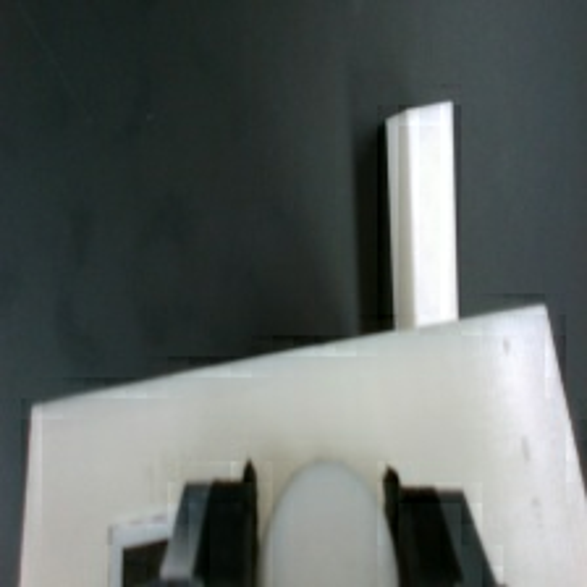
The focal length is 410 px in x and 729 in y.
| pixel (218, 43) observed depth | 7.9 in. |
| pixel (203, 431) distance from lens | 5.9 in. |
| sensor-to-pixel (564, 137) distance | 8.6 in. |
| viewer distance to pixel (192, 357) | 8.2 in. |
| depth of pixel (142, 286) | 8.0 in. |
| estimated depth of pixel (517, 179) | 8.6 in. |
